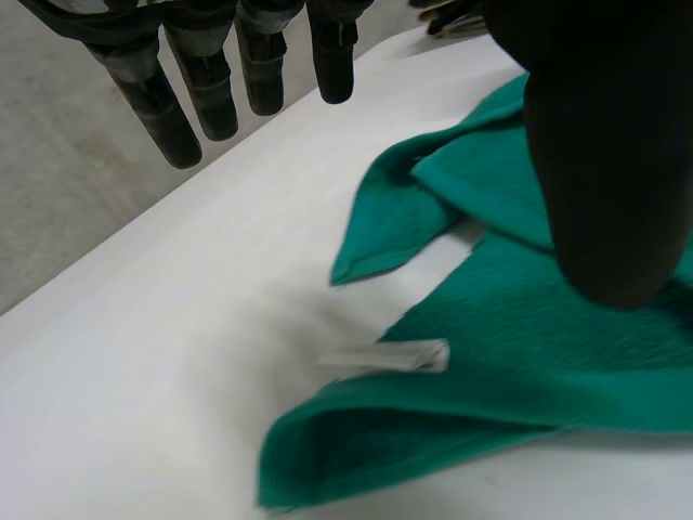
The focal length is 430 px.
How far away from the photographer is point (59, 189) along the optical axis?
1.789ft

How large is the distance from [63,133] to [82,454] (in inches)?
17.83

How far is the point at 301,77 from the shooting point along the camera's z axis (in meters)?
0.766

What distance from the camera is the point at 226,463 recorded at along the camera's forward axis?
19.8cm

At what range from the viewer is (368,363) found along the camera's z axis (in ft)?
0.636

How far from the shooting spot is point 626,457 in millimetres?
134

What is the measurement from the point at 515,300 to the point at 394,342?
5.8 centimetres

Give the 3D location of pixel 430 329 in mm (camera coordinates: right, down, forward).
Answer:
(39, 31, 199)

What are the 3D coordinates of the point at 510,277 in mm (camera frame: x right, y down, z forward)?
(78, 7, 203)

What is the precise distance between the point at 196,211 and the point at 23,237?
0.756 feet

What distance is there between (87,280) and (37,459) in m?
0.263

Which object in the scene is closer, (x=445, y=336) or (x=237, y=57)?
(x=445, y=336)

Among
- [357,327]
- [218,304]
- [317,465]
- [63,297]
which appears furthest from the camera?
[63,297]

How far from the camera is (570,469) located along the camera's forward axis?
13.8 centimetres

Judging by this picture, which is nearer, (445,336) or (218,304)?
(445,336)

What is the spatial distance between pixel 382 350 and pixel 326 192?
8.49 inches

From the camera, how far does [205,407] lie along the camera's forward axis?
0.768 feet

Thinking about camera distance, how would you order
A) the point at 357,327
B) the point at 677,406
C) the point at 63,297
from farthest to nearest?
the point at 63,297 > the point at 357,327 > the point at 677,406

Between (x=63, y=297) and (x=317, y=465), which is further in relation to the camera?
(x=63, y=297)

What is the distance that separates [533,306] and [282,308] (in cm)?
15.2

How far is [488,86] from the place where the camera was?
1.355 feet

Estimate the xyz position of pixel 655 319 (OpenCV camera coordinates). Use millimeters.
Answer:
(116, 21, 158)

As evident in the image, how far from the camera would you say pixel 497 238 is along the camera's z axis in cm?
22.5
